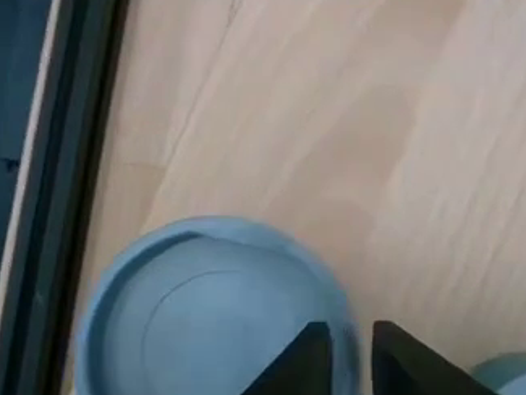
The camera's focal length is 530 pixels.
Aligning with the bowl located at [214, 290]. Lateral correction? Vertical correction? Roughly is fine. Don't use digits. twenty-nine millimetres to the left, seven millimetres up
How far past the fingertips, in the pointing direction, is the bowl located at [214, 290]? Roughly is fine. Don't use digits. ten millimetres
